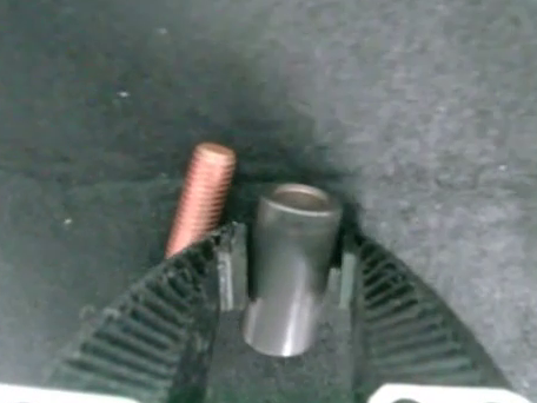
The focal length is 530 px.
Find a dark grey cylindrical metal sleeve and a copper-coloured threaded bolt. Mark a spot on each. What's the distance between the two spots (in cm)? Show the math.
Dark grey cylindrical metal sleeve: pixel (294, 232), depth ~ 12.0 cm
Copper-coloured threaded bolt: pixel (213, 162), depth ~ 13.4 cm
Difference across the image ~ 2.6 cm
Depth difference = 13.4 - 12.0 = 1.4 cm
Total distance = sqrt(difference across the image**2 + depth difference**2) = sqrt(2.6**2 + 1.4**2) = 3.0 cm
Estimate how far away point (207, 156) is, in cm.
13.4
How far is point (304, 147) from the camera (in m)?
0.134
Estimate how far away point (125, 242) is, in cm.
14.9
